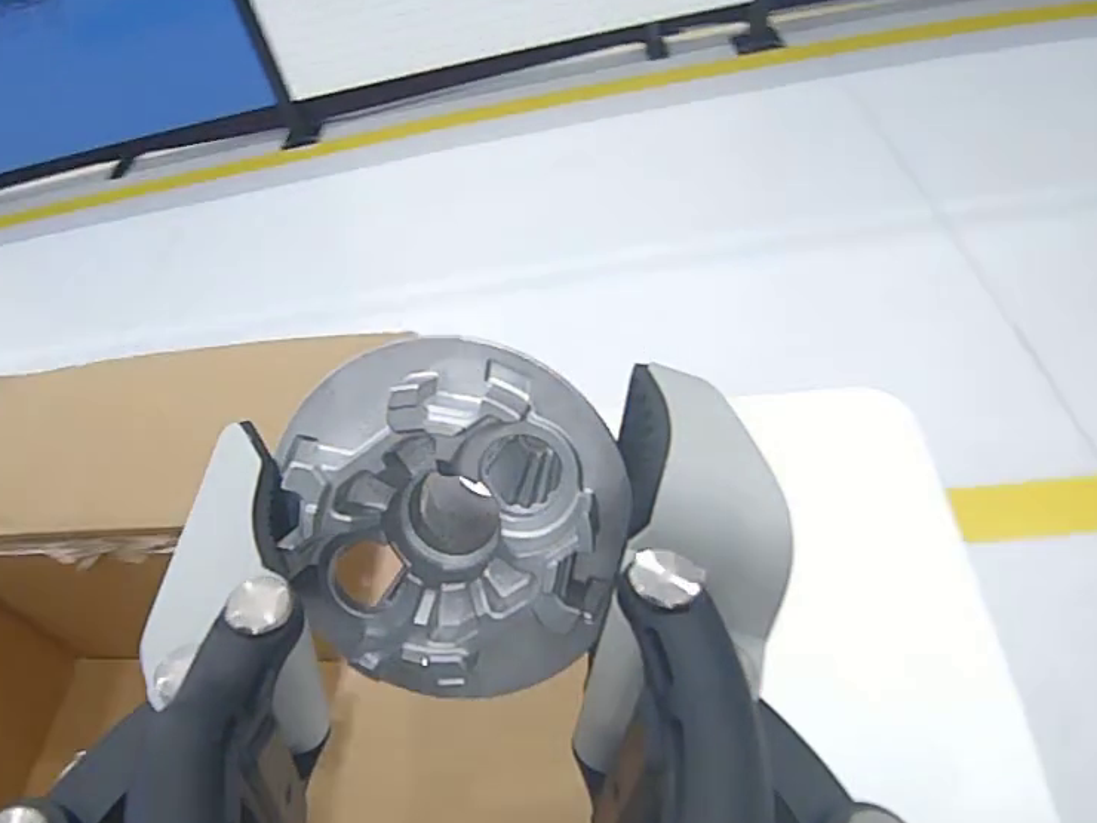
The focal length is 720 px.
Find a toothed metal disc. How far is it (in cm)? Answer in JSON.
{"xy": [439, 574], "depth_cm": 11.1}
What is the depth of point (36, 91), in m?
2.396
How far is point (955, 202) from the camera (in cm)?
151.4
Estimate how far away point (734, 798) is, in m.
0.066
